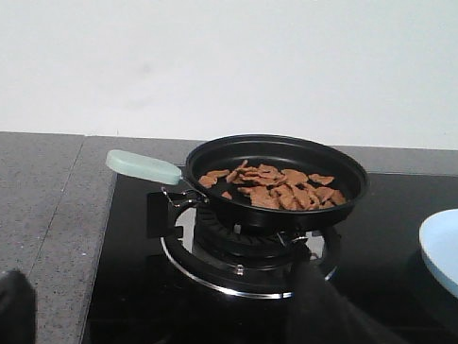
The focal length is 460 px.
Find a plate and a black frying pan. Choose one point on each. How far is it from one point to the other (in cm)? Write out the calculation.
Plate: at (448, 233), depth ≈ 49.2 cm
Black frying pan: at (307, 156), depth ≈ 48.6 cm
Gap across the image ≈ 17.0 cm
Depth gap = 49.2 − 48.6 = 0.6 cm
Total distance = √(gap across the image² + depth gap²) = √(17.0² + 0.6²) = 17.0 cm
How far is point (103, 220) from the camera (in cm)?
50.3
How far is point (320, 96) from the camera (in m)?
0.67
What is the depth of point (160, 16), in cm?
61.2
